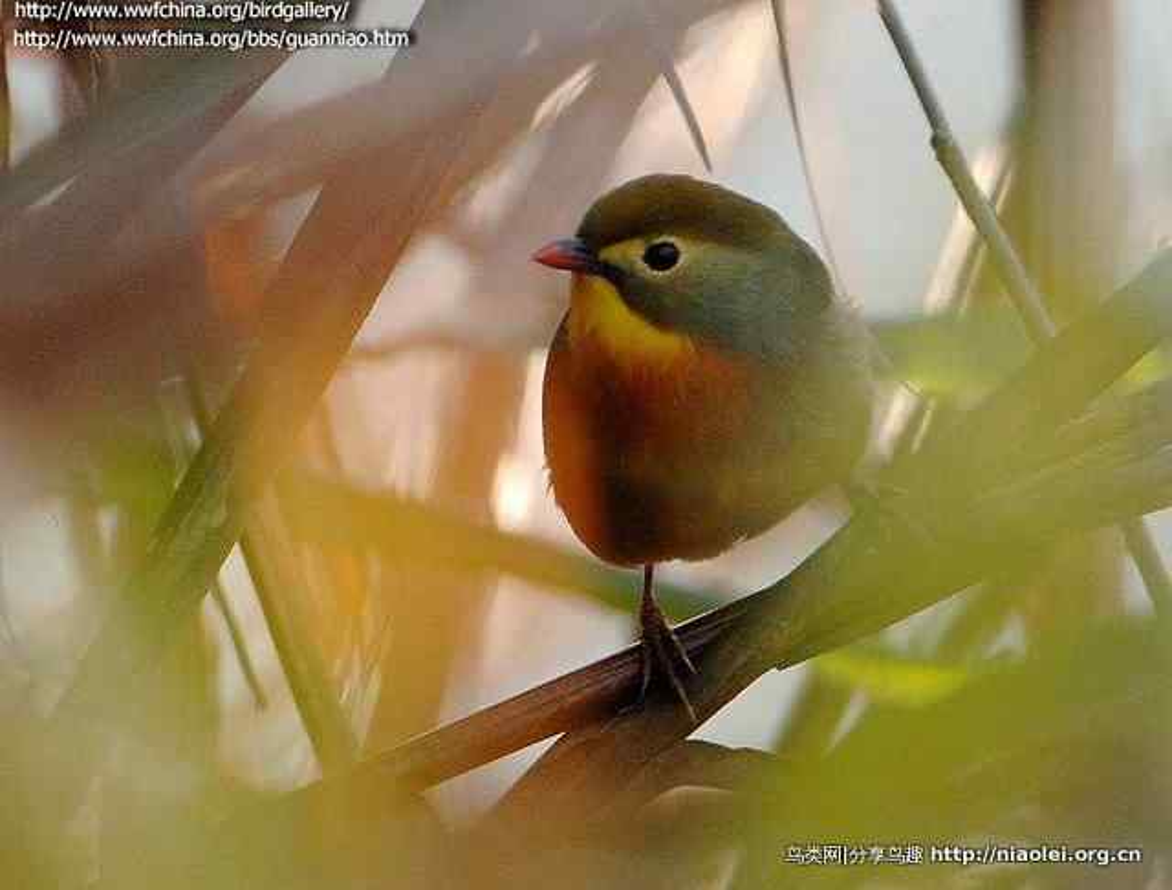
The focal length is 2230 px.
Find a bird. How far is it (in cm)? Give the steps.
Position in the image: (694, 383)
Endpoints: (691, 716), (709, 182)
Span in the image = sqrt((709 - 691)**2 + (716 - 182)**2) = 534 px
True span ~ 10.5 cm
Distance = focal length * true span / span in the image = 2230 * 10.5 / 534 = 43.8 cm
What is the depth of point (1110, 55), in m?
0.45
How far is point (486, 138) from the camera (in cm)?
44.5
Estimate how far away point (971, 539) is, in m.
0.42
